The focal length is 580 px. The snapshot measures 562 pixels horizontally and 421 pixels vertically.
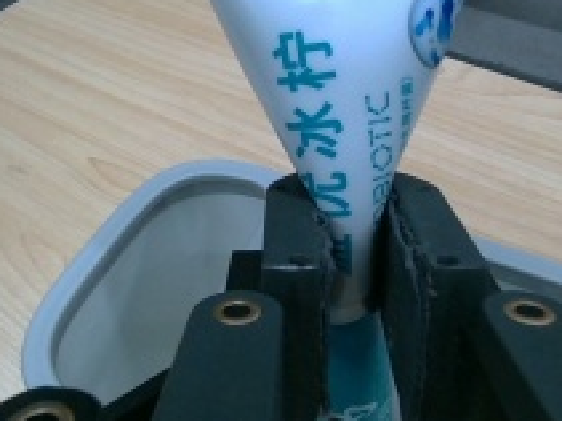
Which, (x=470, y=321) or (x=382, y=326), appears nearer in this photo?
(x=470, y=321)

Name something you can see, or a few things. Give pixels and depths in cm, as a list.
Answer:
- toothpaste tube [339,65]: 7.8 cm
- grey holder [83,275]: 13.6 cm

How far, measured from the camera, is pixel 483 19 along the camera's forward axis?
142.5 centimetres

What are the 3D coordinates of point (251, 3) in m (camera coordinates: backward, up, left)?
(-0.077, 0.028, 0.004)

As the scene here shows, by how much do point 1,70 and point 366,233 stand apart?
0.349m

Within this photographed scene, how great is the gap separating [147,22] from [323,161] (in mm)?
353

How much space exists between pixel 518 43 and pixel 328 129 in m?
1.445

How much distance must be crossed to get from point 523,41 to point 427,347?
1472mm

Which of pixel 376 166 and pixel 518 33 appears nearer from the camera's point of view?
pixel 376 166

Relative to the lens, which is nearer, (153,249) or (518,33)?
(153,249)

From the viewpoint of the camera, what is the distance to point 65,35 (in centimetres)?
39.2

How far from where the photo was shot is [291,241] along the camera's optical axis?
8.2 centimetres

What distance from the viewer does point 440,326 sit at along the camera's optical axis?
76 mm

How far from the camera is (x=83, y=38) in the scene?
1.281ft

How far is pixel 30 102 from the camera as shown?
1.142 ft

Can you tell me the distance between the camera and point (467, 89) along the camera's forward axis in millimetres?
347

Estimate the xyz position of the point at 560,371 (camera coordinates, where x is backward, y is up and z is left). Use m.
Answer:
(-0.059, -0.016, -0.029)

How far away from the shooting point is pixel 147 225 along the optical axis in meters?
0.152
